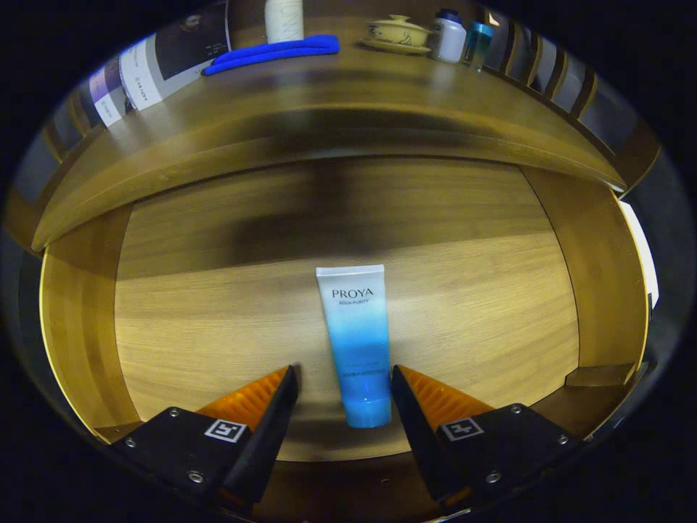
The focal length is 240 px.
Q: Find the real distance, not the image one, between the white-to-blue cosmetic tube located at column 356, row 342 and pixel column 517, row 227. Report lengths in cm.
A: 19.4
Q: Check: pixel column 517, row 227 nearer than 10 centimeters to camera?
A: no
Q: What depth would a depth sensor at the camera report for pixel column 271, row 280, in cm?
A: 16.6
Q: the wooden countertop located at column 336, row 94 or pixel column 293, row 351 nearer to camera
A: wooden countertop located at column 336, row 94
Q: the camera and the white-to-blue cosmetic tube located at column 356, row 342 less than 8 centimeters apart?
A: no
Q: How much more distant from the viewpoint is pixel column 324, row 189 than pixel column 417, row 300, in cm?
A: 2.7
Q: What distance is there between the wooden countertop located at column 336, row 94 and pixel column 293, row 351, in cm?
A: 17.6
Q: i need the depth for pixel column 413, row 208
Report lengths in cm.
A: 18.9
